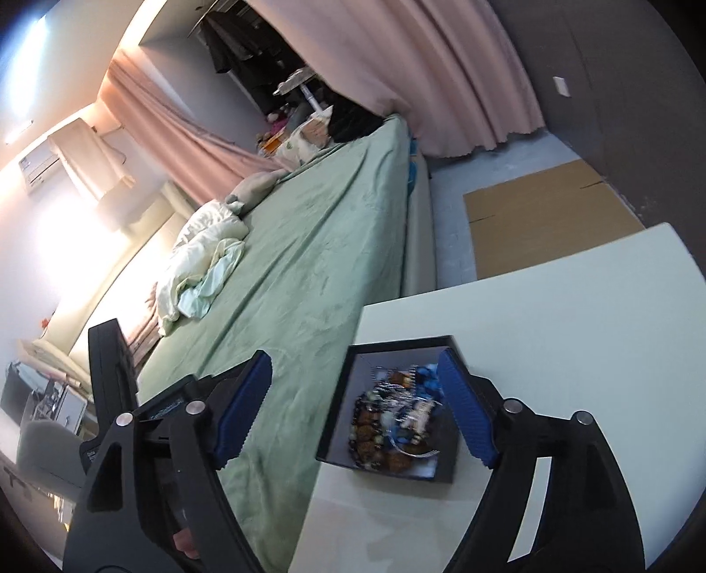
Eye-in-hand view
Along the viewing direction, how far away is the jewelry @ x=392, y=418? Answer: 214 mm
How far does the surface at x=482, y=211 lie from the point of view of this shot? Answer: 1063 mm
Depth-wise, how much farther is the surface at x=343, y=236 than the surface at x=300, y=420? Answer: 280 mm
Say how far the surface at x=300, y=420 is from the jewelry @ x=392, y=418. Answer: 145 mm
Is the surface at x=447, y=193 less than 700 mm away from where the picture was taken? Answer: No
